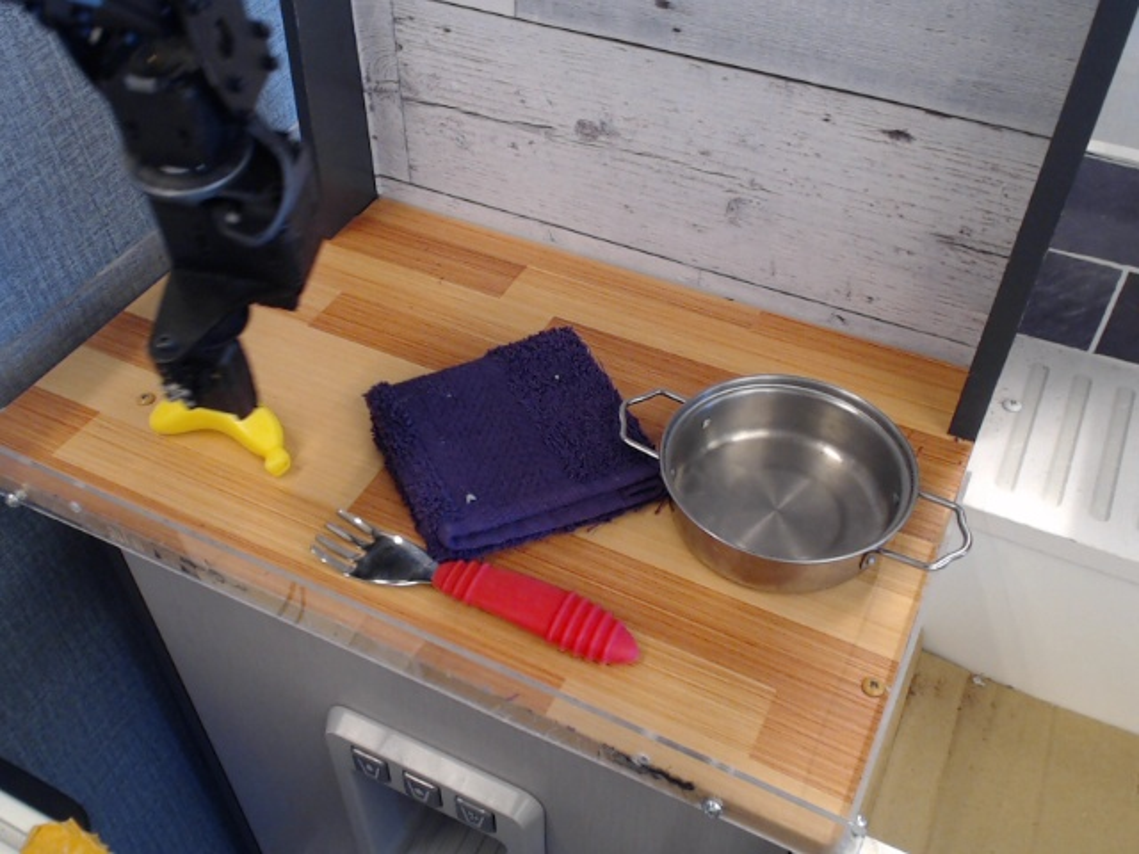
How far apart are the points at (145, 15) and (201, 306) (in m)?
0.116
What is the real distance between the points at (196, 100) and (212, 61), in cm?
1.8
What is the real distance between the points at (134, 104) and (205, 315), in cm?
7.4
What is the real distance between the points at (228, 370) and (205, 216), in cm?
5.8
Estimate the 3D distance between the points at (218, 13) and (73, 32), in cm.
4.2
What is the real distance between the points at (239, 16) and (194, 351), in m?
0.114
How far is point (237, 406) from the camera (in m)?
0.404
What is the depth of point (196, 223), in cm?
35.3
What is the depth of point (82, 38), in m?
0.309
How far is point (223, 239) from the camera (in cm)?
35.8
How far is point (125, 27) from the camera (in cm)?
27.3
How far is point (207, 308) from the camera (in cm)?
36.5
